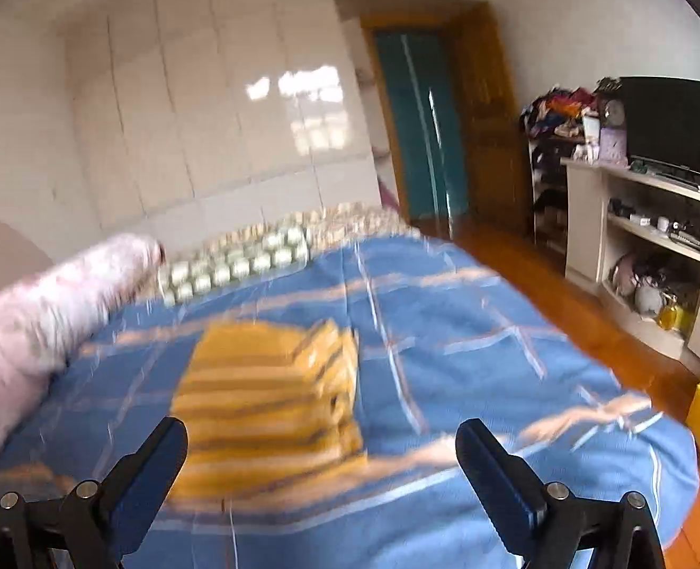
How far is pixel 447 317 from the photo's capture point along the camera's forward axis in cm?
48.5

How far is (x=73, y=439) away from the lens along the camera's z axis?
338 mm

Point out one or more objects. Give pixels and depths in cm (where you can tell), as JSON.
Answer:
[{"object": "garment", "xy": [269, 390], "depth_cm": 33.0}, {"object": "wooden door", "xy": [488, 119], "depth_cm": 245.0}, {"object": "bedspread", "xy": [460, 342], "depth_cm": 42.0}, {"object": "TV", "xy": [676, 130]}]

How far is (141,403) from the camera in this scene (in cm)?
41.9

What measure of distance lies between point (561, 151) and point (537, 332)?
6.082 ft

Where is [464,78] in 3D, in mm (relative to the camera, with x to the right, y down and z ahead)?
(1131, -2017, 2567)

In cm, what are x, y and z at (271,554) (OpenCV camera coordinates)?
(-6.1, 22.3, 19.8)

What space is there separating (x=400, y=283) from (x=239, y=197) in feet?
6.17

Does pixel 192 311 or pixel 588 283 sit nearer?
pixel 192 311

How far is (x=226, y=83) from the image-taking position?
1862 millimetres

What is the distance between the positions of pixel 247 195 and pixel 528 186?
2105 mm

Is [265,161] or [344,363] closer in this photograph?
[344,363]

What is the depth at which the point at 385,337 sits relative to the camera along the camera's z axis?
467 mm

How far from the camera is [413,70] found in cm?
278.3

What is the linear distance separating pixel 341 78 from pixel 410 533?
2.48 meters

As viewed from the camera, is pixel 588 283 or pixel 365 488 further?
pixel 588 283

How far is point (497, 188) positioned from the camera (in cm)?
265.0

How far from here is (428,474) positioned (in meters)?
0.25
